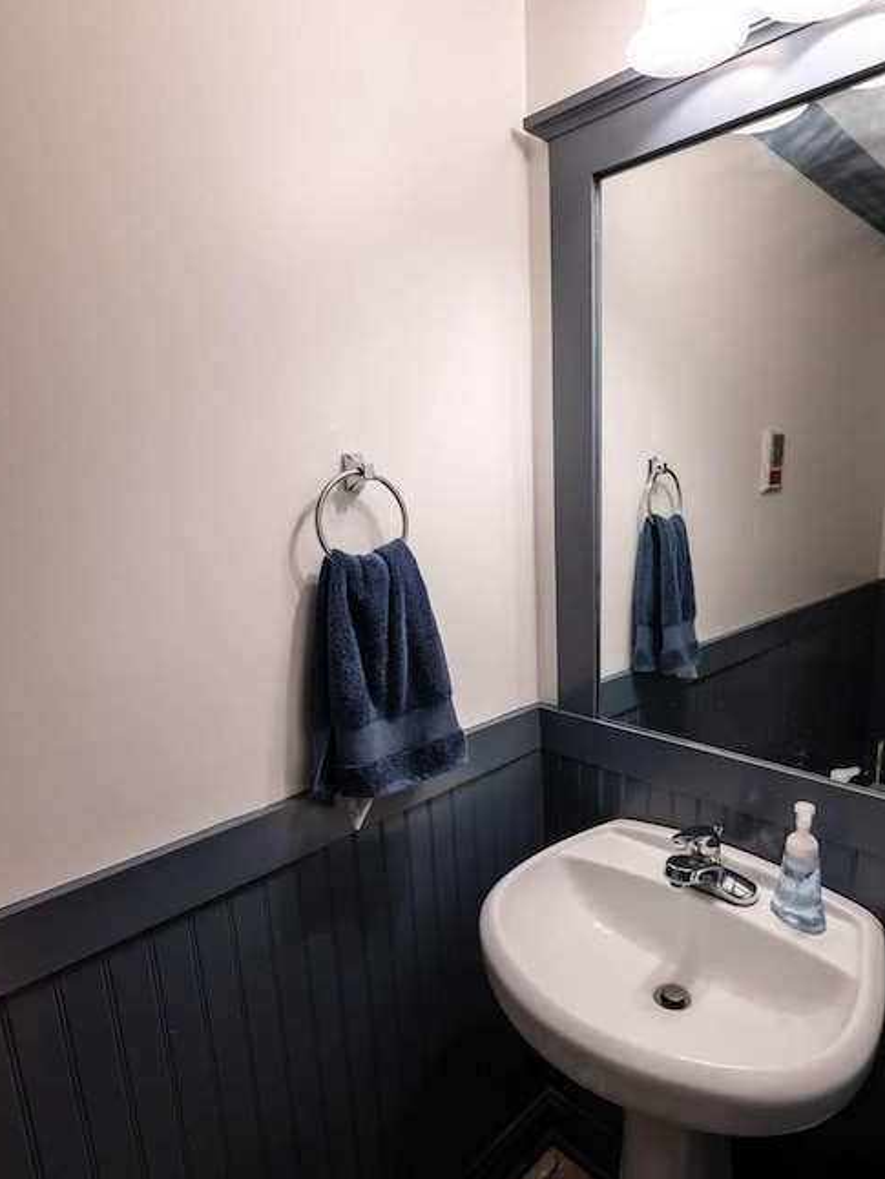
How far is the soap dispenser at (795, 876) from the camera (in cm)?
105.2
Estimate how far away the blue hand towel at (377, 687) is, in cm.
105.8
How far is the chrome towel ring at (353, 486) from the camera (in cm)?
105.3
